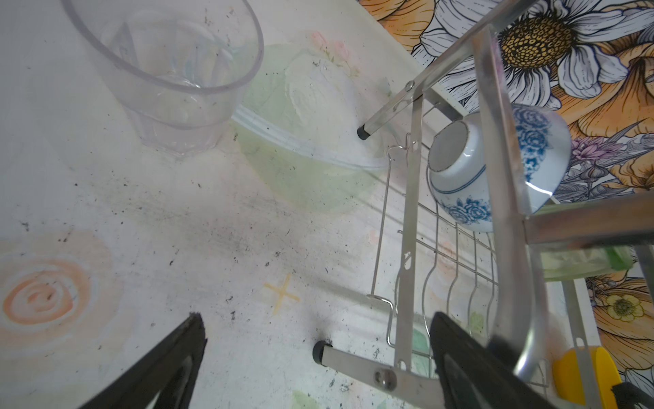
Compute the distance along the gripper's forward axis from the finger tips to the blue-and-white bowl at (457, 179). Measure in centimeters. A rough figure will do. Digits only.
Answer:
12
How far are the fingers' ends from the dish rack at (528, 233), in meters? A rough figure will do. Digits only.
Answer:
0.09
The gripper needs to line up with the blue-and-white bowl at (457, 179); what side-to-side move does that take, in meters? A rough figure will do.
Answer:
right: 0.12
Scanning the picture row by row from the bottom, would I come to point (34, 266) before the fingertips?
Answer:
no
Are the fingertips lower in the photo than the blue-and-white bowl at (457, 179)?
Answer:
yes
